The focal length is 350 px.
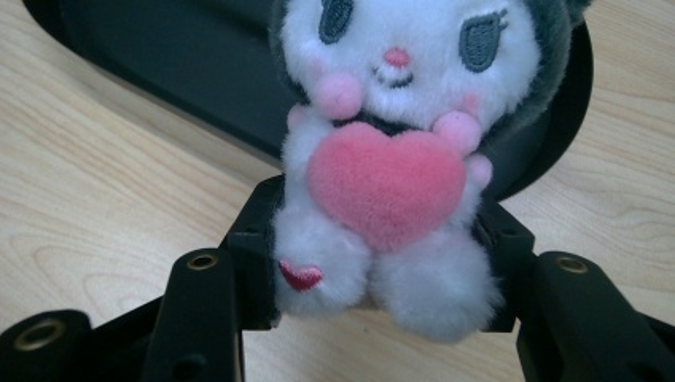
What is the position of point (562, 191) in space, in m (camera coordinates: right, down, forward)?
(0.115, 0.001, 0.175)

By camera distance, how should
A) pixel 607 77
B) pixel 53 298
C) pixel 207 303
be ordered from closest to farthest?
pixel 207 303
pixel 53 298
pixel 607 77

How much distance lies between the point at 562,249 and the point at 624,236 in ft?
0.106

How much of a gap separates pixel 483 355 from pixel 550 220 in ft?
0.243

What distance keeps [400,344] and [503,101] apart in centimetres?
12.8

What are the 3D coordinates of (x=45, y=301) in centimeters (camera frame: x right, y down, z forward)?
(-14.1, 5.4, 16.6)

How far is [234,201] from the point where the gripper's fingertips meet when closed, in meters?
0.088

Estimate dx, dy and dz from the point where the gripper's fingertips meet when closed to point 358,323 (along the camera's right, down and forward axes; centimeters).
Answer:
(0.2, 5.6, 5.0)

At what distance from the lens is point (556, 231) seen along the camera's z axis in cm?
17.1

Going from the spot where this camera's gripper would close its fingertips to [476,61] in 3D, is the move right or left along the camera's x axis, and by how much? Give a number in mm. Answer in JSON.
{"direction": "right", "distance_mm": 18}

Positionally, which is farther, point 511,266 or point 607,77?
point 607,77

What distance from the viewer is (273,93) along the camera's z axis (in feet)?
0.610

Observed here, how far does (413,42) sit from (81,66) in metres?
0.206

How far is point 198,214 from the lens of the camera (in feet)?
0.573

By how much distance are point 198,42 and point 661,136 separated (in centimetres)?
25.5

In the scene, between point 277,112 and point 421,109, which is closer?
point 421,109

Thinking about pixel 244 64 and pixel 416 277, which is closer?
pixel 416 277

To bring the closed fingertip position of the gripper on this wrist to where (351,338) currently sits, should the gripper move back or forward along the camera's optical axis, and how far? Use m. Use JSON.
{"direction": "forward", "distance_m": 0.049}

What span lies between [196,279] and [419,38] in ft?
0.206

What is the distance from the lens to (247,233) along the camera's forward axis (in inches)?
2.89

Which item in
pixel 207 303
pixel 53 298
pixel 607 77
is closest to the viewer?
pixel 207 303

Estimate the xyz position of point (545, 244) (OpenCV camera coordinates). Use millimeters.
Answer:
(103, 26, 170)

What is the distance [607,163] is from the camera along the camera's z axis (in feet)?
0.584

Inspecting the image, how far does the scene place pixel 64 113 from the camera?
0.187m

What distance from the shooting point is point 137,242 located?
17.2cm

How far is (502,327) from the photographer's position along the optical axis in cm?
7.8

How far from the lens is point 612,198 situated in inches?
6.86
